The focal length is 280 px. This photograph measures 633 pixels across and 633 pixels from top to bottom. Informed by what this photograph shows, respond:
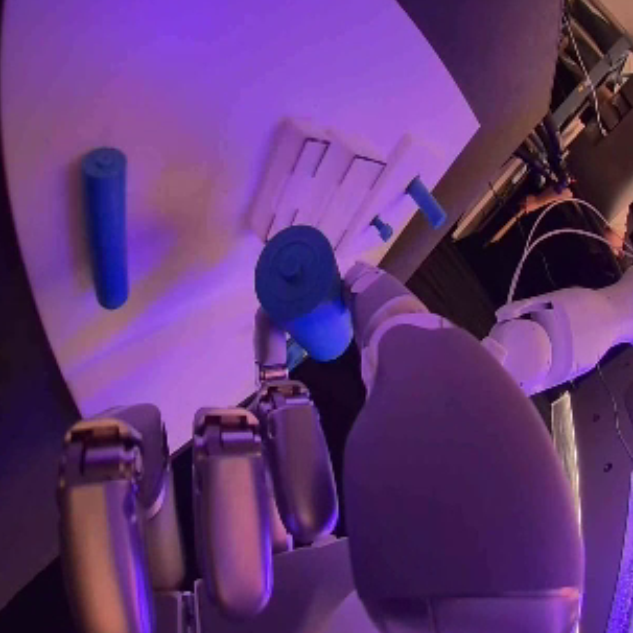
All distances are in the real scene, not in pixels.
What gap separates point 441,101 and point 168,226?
205mm

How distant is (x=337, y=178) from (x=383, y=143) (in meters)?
0.061

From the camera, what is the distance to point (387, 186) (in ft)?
0.736

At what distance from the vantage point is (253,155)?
12.3 centimetres

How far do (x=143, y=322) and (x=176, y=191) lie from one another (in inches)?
2.59

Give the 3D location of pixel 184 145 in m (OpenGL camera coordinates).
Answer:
(-0.049, 0.052, -0.095)

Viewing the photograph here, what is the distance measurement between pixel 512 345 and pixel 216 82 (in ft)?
1.233

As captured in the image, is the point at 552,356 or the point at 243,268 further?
the point at 552,356

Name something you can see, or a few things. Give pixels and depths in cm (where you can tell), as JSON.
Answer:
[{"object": "short blue cylinder", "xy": [310, 293]}, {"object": "blue rod", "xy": [105, 226], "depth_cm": 7.4}]

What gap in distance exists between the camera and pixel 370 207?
0.230 m

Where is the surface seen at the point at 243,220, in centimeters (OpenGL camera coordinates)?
(-3.9, 4.2, -14.9)

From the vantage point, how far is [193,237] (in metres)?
0.130

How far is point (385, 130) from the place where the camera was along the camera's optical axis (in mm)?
176

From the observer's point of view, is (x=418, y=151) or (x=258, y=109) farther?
(x=418, y=151)

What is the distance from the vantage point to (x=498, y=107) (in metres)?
0.277

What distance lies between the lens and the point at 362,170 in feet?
0.514

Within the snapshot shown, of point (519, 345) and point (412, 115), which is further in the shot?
point (519, 345)

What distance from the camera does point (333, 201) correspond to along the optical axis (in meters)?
0.165
